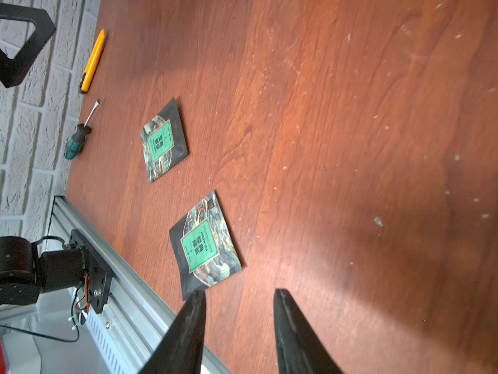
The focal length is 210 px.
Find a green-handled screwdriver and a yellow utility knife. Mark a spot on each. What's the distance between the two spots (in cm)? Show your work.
Green-handled screwdriver: pixel (75, 144), depth: about 47.9 cm
Yellow utility knife: pixel (100, 43), depth: about 46.9 cm
Offset in the image plane: about 21.9 cm
Depth offset = 47.9 - 46.9 = 1.0 cm
Straight-line distance = sqrt(offset in the image plane^2 + depth offset^2) = sqrt(21.9^2 + 1.0^2) = 21.9 cm
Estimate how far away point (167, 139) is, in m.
0.275
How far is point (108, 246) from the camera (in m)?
0.365
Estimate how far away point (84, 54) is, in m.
0.588
